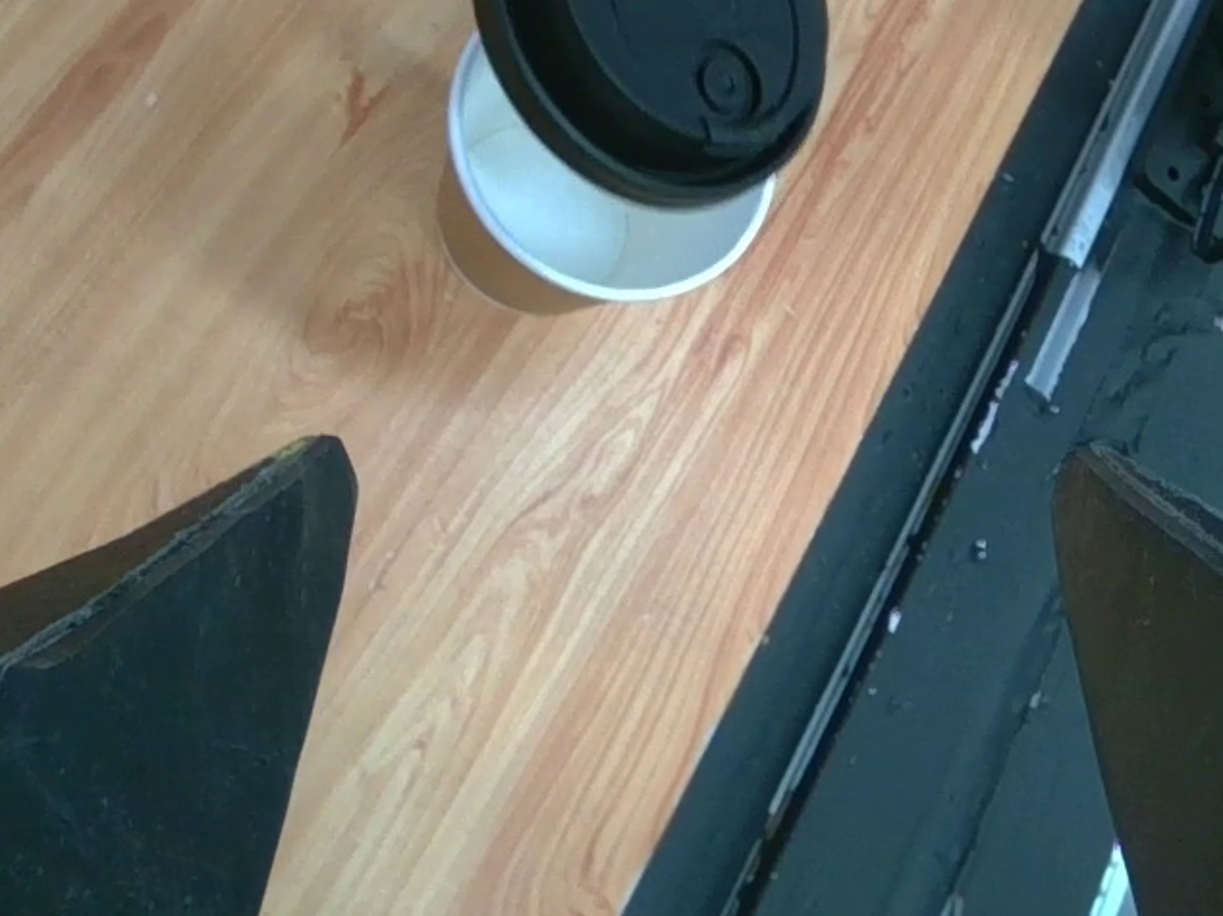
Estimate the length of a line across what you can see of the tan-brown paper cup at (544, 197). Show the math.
Real size: about 7.4 cm
Opposite edges: (450, 153), (714, 277)
Size in pixels = sqrt((714 - 450)^2 + (277 - 153)^2) = 292 px
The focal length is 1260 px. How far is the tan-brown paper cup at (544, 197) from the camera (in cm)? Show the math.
Depth = focal length * real size / size in pixels = 1260 * 7.4 / 292 = 31.9 cm
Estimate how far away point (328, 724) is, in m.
0.358
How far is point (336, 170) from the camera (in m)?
0.387
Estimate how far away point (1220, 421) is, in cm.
50.0
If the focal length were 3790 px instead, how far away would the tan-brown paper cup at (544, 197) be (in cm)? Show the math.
Depth = focal length * real size / size in pixels = 3790 * 7.4 / 292 = 96.0 cm
